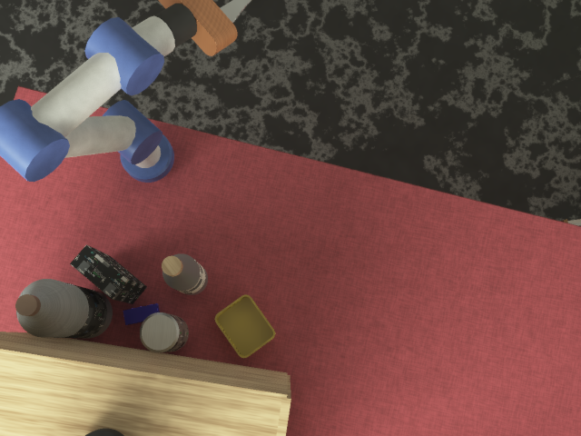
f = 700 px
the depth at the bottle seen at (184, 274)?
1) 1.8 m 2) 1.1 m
2)
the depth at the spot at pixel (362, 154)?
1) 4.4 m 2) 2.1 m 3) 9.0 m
2)
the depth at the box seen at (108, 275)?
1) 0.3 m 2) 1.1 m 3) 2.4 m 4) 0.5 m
2)
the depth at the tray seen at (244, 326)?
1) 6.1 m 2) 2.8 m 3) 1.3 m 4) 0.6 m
3)
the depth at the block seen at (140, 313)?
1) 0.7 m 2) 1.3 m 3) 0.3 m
2)
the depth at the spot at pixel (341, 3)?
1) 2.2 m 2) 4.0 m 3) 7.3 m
1)
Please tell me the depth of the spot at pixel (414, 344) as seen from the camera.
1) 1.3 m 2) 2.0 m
1)
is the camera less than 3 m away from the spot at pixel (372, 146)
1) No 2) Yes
2)
